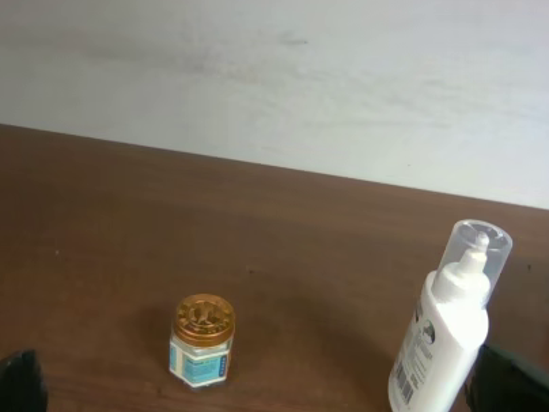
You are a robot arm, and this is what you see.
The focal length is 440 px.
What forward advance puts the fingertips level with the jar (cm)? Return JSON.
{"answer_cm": 14.8}
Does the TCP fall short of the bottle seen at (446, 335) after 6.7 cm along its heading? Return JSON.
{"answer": true}
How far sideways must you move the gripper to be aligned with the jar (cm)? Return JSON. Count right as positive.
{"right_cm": -3.6}
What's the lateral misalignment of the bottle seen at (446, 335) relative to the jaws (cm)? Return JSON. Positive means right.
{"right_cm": 9.8}
